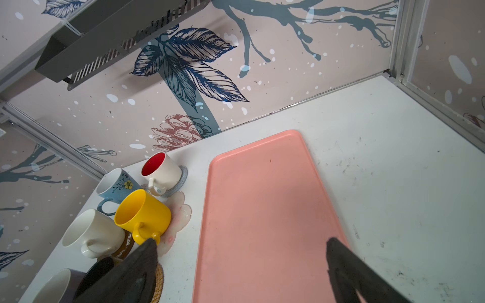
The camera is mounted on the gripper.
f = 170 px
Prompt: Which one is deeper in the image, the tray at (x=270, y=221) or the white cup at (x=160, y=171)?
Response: white cup

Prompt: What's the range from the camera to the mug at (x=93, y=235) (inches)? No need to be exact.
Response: 15

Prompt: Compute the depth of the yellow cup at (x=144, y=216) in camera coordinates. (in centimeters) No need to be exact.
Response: 37

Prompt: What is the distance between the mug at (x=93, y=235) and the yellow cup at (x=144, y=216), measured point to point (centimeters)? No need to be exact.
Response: 13

